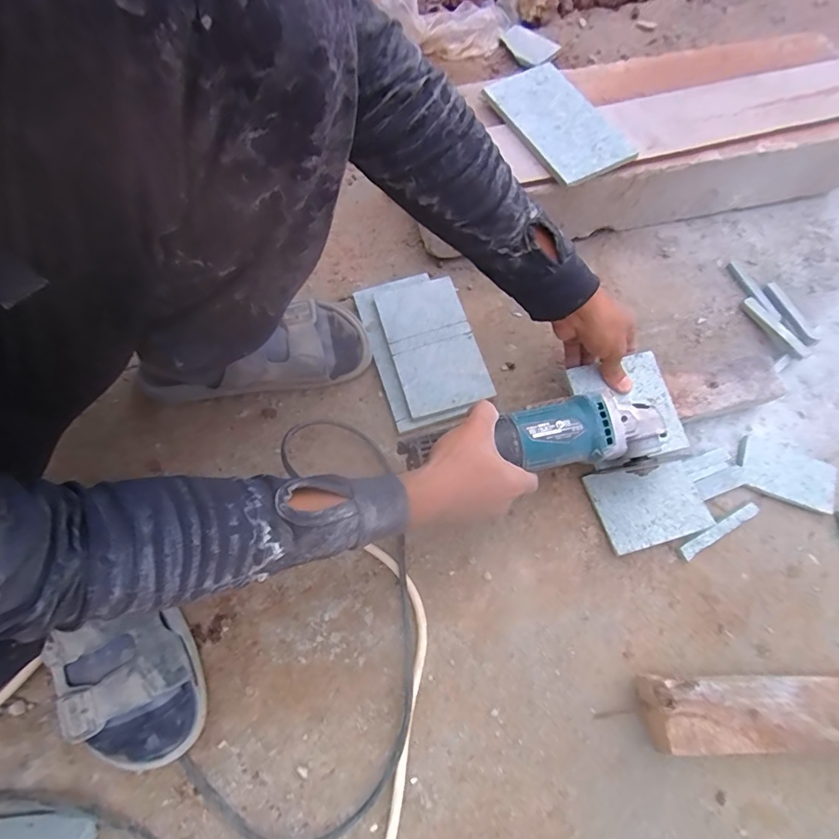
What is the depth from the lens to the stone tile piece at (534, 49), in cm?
78.9
